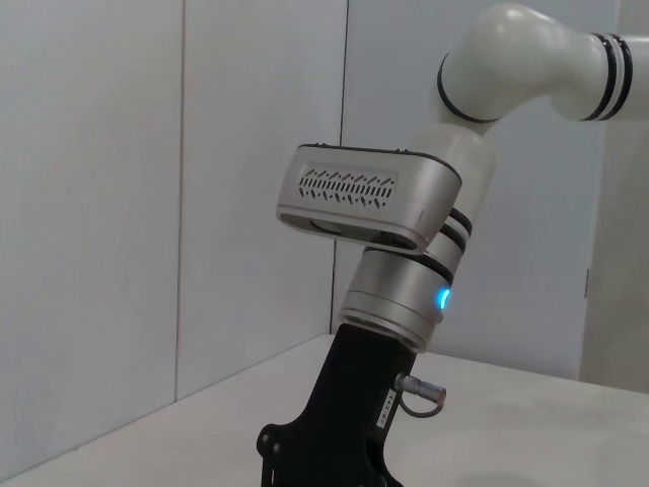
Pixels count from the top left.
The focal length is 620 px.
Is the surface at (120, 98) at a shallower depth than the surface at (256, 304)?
Yes.

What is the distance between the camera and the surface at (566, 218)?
Approximately 90.7 centimeters.

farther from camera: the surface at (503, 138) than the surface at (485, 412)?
Yes.

